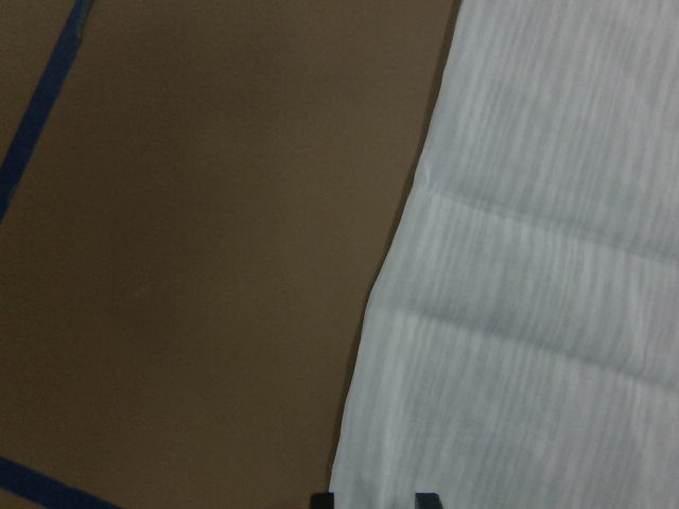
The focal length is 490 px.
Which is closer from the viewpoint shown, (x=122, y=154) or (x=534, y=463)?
(x=534, y=463)

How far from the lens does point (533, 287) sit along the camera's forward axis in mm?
174

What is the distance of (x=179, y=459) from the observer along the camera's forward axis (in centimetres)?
17.3

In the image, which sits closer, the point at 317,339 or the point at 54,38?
the point at 317,339

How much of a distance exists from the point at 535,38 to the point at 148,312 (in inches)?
6.99

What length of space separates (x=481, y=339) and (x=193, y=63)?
151mm

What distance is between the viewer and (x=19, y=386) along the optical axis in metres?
0.18

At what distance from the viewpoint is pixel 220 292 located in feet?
0.59

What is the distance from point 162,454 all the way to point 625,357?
0.16 metres

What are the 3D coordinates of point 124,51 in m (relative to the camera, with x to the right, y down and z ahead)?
(-0.086, -0.082, 0.196)

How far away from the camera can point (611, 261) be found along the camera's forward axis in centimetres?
17.4

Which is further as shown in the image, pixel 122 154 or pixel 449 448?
pixel 122 154

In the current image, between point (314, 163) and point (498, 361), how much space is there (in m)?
0.10

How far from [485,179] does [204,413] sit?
0.13 meters

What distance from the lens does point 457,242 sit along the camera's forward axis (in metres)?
0.18

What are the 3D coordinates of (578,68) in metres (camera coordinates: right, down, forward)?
(0.089, -0.071, 0.184)

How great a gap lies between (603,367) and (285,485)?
0.381 feet

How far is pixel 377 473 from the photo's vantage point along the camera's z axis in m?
0.17

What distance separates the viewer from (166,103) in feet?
0.63

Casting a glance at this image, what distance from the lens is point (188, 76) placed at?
0.19 meters

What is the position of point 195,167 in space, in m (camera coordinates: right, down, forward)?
(-0.055, -0.034, 0.187)
